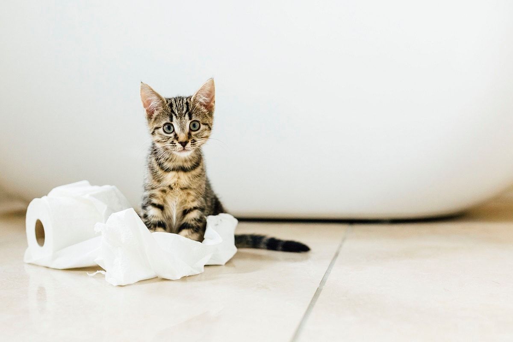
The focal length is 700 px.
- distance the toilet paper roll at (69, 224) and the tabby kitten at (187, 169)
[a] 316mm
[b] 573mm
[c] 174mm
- [c] 174mm
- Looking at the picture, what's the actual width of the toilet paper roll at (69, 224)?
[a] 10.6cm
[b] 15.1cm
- [a] 10.6cm
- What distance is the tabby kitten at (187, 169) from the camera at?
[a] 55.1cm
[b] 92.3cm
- [b] 92.3cm
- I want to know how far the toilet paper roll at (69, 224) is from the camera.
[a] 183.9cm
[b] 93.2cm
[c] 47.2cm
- [b] 93.2cm
